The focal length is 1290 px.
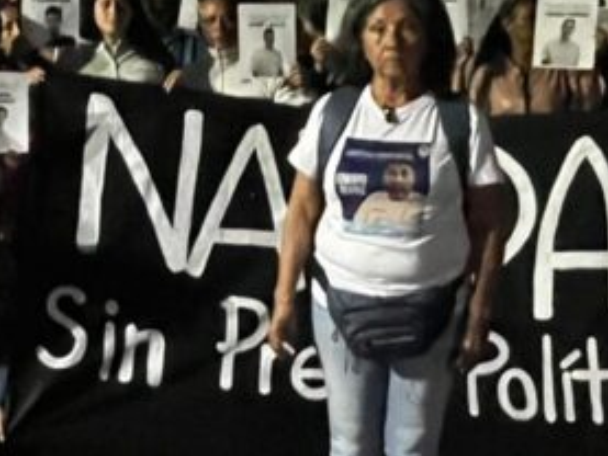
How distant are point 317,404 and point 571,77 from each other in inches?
65.8

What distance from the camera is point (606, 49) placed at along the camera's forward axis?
5344 mm

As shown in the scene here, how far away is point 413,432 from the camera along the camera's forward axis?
335 centimetres

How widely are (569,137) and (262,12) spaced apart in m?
1.16

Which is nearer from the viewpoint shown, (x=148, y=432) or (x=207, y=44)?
(x=148, y=432)

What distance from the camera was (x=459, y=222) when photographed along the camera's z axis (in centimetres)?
328

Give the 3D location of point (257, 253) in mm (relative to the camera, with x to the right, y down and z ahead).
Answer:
(-154, 83, 4254)

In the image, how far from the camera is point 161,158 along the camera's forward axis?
423cm

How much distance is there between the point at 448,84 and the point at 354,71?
24cm

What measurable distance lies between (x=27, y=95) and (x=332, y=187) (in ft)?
4.26

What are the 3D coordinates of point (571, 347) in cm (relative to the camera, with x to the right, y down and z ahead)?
(88, 39, 437)

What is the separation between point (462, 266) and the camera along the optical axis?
331 centimetres

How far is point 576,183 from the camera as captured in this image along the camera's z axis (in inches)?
173

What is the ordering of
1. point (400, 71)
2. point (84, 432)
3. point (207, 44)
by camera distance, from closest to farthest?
point (400, 71)
point (84, 432)
point (207, 44)

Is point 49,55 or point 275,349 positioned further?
point 49,55

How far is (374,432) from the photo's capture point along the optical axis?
342 centimetres

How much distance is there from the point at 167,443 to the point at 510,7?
2.28 m

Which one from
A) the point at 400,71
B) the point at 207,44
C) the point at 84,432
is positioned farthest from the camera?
the point at 207,44

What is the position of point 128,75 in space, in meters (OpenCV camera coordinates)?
(-0.66, -0.58, 4.80)

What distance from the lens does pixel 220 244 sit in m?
4.24

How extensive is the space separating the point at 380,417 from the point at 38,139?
60.5 inches

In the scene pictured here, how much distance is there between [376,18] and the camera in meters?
3.22

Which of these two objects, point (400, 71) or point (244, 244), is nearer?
point (400, 71)
